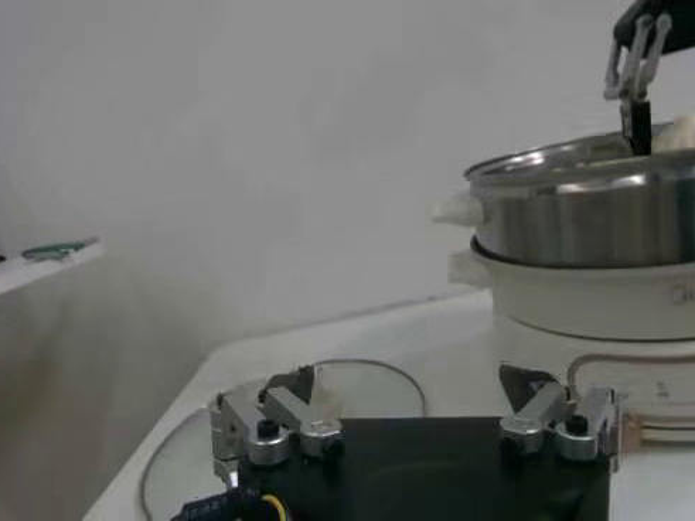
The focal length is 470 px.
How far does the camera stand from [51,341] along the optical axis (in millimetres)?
827

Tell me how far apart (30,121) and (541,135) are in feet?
2.54

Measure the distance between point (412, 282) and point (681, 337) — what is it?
1.564 feet

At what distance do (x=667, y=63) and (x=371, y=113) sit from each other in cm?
44.5

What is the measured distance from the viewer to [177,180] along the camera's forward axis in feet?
2.44

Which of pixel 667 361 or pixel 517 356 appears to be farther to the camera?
pixel 517 356

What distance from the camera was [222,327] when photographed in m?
0.80

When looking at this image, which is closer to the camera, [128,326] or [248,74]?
[248,74]

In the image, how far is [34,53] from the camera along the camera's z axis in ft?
2.33

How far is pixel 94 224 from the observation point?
2.526 feet

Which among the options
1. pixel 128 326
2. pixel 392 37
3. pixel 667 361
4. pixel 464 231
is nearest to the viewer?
pixel 667 361

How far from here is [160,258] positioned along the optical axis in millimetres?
777

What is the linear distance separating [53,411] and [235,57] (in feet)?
2.26

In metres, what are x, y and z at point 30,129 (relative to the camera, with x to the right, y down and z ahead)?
(-0.477, -0.197, 0.737)

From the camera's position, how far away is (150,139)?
73.0 centimetres

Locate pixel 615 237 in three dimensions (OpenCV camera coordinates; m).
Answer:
(0.180, -0.016, 0.298)

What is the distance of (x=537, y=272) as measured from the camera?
345 mm

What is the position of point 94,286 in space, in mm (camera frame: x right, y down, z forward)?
(-416, 43, 797)

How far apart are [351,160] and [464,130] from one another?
178 mm

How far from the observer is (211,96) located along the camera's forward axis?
70.7 centimetres

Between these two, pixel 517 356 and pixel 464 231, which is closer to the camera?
pixel 517 356

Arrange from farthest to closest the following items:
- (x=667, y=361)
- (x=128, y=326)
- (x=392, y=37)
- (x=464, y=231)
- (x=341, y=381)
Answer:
1. (x=128, y=326)
2. (x=464, y=231)
3. (x=392, y=37)
4. (x=341, y=381)
5. (x=667, y=361)

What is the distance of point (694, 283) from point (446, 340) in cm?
35.2
